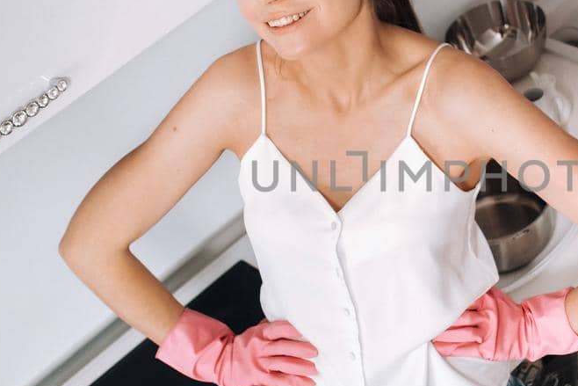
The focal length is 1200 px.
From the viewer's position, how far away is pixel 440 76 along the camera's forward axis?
1.48 meters

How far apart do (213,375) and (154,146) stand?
331mm

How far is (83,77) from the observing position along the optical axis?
144 centimetres

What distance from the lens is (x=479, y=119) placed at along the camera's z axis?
1.45 meters

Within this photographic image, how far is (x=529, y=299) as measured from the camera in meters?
1.60

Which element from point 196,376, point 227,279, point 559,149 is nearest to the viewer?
point 559,149

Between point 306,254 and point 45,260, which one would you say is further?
point 45,260

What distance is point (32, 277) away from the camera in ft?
6.34

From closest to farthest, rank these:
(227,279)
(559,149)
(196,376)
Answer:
(559,149) → (196,376) → (227,279)

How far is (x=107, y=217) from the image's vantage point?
5.35 ft

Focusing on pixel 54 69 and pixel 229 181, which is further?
pixel 229 181

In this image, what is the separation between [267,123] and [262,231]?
14 centimetres

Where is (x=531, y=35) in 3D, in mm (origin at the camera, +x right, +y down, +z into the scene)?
(427, -279, 2086)

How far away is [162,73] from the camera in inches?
75.8

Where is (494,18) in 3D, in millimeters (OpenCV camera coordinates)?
(371, -316, 2146)

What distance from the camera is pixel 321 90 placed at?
1533 mm

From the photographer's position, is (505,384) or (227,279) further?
(227,279)

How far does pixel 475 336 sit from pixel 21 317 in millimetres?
778

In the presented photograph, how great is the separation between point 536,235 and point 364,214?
0.37 metres

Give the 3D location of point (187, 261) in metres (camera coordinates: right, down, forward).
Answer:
(-0.17, 0.12, 2.08)

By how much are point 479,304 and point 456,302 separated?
0.17 ft

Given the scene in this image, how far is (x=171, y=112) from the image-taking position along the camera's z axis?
5.22 feet

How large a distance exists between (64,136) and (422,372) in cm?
68
